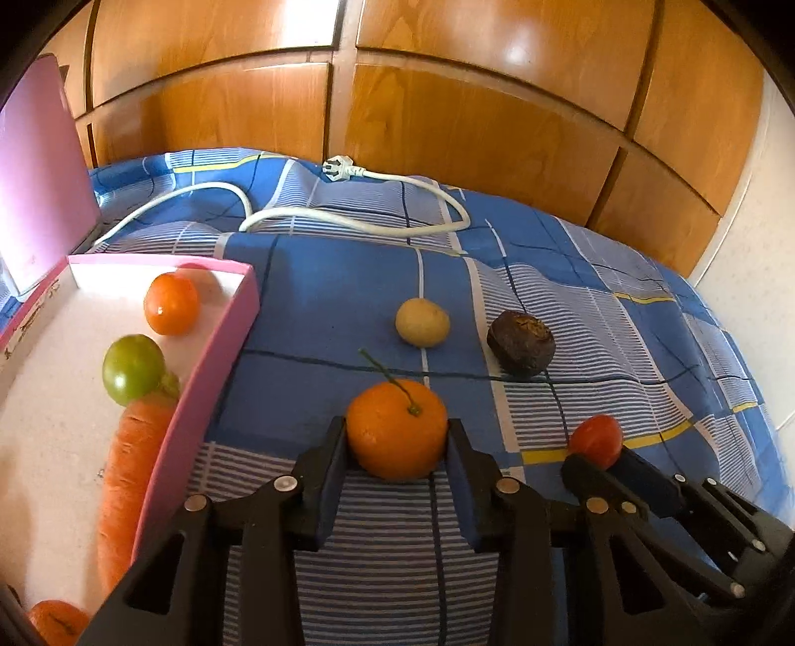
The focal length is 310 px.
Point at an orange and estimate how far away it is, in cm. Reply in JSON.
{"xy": [398, 445], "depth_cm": 10.1}
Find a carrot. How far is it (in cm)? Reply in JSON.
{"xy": [144, 420], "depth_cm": 7.8}
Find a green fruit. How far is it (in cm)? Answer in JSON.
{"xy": [133, 366], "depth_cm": 9.1}
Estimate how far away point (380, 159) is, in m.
0.314
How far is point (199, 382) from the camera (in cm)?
9.8
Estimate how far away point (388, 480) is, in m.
0.115
